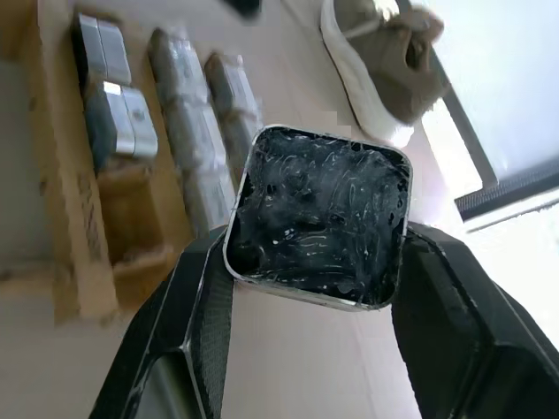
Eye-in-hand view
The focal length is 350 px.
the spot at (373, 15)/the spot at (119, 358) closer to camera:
spot at (119, 358)
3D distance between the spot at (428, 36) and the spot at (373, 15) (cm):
8
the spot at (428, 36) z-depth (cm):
46
